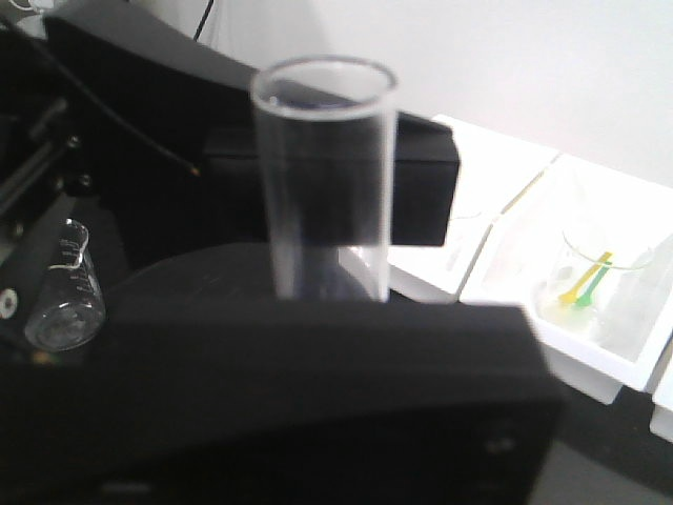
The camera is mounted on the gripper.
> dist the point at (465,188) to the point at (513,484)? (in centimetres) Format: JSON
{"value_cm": 63.1}
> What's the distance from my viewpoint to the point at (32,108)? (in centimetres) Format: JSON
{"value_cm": 14.0}
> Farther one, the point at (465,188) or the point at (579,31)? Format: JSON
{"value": "point at (465,188)"}
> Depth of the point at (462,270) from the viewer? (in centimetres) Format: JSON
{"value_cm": 48.0}
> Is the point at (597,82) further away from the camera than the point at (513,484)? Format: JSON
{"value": true}
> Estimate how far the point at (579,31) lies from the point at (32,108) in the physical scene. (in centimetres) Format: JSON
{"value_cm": 59.6}
